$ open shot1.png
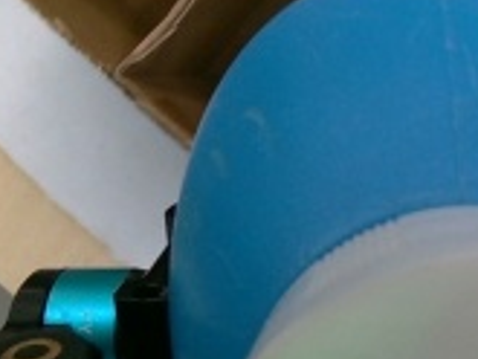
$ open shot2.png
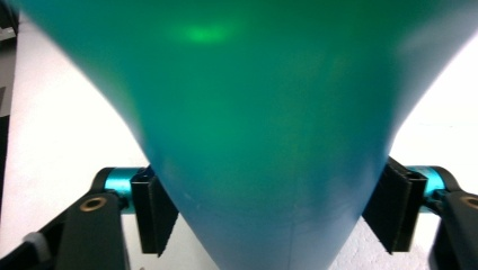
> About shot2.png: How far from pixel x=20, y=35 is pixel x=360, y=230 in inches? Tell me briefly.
About 19.0 inches apart.
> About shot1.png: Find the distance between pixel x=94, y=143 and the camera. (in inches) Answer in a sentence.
The depth is 16.8 inches.
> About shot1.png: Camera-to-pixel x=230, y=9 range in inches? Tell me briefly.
Depth: 12.5 inches.
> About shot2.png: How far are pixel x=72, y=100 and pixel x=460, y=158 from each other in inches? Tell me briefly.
roughly 13.2 inches
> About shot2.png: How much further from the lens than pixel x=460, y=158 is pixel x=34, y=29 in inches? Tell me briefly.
Roughly 7.5 inches.
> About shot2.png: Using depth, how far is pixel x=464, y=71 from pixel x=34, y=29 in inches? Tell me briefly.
Best guess: 20.9 inches.
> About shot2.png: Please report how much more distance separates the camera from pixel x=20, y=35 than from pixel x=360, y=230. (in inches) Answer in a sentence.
I'd say 8.1 inches.
